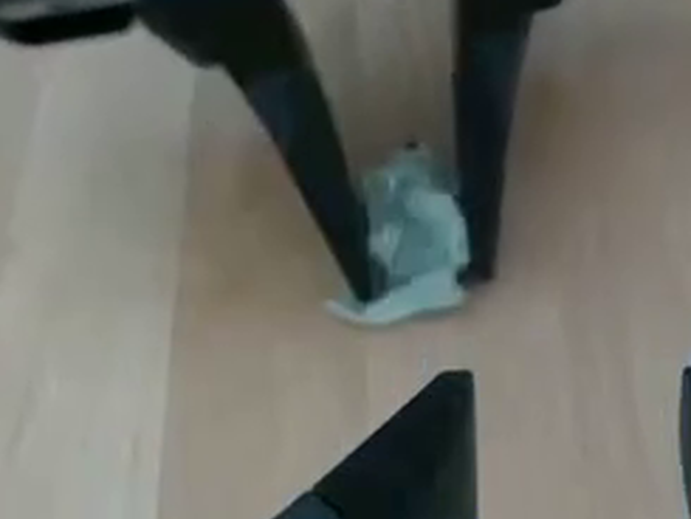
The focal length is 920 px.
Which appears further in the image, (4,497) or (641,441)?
(4,497)

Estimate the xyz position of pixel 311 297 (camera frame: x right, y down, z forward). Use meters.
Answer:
(-0.007, 0.009, 0.222)

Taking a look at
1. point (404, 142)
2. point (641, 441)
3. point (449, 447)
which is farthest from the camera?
point (404, 142)

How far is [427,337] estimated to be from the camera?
0.209 metres

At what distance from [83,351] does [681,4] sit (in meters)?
0.179

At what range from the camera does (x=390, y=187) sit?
21.6cm

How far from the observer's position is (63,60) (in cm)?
28.2

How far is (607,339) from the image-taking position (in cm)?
19.7

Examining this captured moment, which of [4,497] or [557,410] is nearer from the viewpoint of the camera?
[557,410]

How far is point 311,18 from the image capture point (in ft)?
0.881

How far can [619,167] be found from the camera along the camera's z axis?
0.715 ft

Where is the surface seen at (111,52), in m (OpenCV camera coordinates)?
(-0.067, -0.061, 0.280)

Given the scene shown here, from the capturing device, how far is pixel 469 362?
0.666 feet

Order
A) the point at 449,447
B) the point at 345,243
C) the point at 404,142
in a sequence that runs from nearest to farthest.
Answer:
the point at 449,447 → the point at 345,243 → the point at 404,142

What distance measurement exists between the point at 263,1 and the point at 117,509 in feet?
0.369

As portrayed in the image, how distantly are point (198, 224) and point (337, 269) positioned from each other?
0.040 metres

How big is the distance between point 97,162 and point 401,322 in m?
0.101

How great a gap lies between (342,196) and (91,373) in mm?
74

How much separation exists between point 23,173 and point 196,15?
9.6 centimetres

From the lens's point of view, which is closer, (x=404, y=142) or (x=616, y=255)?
(x=616, y=255)

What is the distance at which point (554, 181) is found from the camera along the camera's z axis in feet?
0.724

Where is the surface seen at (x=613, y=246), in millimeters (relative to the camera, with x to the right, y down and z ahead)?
(63, -3, 208)

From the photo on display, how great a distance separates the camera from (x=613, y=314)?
20.0 cm
